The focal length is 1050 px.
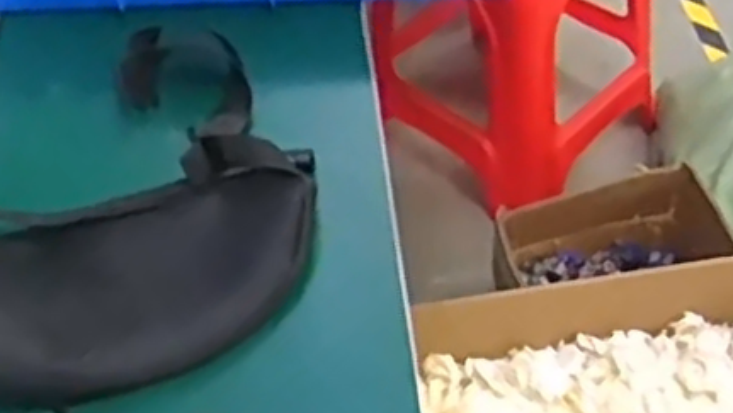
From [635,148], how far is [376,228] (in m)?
1.090

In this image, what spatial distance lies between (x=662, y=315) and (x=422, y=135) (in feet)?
2.204

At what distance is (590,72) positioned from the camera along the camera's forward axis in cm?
186.9

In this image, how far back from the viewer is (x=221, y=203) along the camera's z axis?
28.21 inches

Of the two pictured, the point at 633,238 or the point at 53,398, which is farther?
the point at 633,238

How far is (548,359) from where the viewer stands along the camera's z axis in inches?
44.48

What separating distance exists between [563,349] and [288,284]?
540 millimetres

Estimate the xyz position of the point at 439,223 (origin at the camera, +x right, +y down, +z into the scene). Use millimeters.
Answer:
(118, 27, 1672)

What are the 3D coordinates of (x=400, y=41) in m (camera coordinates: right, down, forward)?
(0.057, -0.270, 1.718)

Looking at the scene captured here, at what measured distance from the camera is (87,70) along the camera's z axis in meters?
0.841

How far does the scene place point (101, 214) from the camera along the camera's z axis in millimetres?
729

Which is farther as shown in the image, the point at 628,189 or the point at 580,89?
the point at 580,89

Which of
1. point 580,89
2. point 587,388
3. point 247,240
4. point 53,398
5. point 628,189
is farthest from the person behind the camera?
point 580,89

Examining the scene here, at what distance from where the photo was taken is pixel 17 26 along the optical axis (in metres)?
0.887

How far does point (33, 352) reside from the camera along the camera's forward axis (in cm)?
63.6

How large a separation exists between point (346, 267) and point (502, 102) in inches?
34.92

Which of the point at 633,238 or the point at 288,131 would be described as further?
the point at 633,238

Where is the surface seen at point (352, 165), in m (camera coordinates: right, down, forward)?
(-0.009, -0.029, 0.746)

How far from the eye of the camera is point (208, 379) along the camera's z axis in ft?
2.122

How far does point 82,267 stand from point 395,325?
21.5 cm

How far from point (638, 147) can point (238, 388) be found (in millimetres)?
1212

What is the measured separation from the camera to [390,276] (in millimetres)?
668

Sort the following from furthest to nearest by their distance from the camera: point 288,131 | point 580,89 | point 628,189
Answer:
point 580,89
point 628,189
point 288,131
